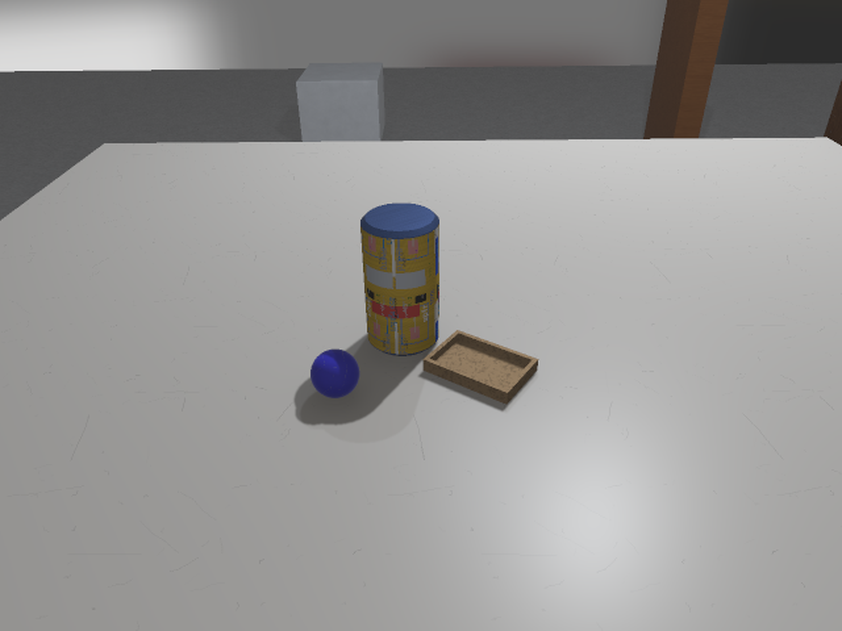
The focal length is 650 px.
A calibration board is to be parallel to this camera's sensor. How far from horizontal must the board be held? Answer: 58°
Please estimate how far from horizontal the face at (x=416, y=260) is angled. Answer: 90°
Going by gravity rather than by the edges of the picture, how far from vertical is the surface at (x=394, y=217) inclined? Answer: 90°
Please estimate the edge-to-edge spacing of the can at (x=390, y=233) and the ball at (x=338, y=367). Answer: 4 centimeters
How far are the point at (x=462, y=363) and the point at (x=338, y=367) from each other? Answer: 11 centimeters
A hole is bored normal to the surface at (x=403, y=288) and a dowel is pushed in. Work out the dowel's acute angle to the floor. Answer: 0°
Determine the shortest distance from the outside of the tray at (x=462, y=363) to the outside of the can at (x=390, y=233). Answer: 1 centimeter
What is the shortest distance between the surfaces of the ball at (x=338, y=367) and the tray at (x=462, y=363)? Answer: 6 centimeters
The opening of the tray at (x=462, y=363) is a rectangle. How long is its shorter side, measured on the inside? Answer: 5 centimeters
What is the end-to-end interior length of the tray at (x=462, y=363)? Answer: 7 centimeters
